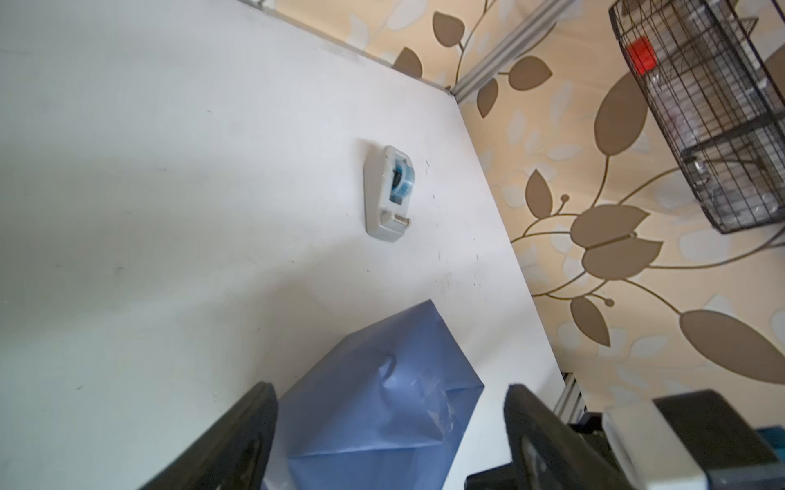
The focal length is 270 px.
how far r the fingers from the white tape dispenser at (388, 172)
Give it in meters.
0.302 m

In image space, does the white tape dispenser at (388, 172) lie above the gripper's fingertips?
yes

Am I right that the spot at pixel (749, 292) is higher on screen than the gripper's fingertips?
yes

